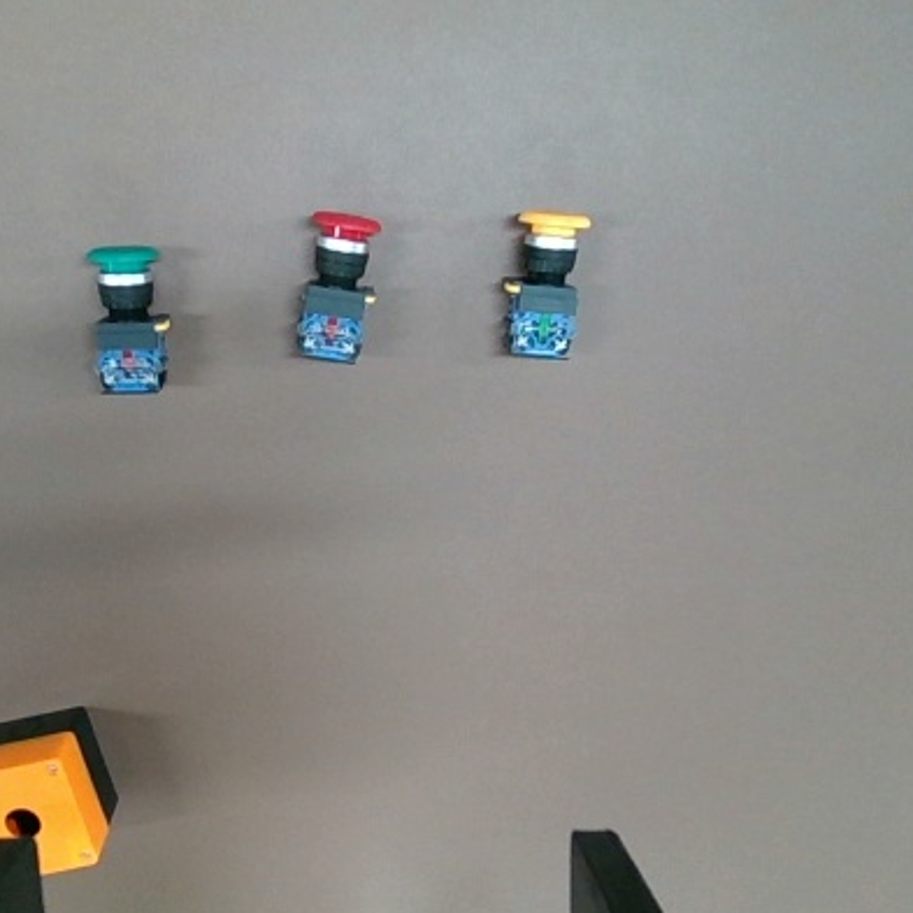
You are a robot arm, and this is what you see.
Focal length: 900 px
**Question:** Tell me whether the red-capped button at pixel (x=338, y=226) is above or below the gripper axis in the wrist view, and how far. In mm, please. Answer in JSON. Use signs: + is down.
**Answer:** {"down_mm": -177}

**Question:** Could you estimate how far the red-capped button at pixel (x=338, y=226) is from the camera? In mm, please. Answer in JSON.
**Answer:** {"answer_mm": 467}

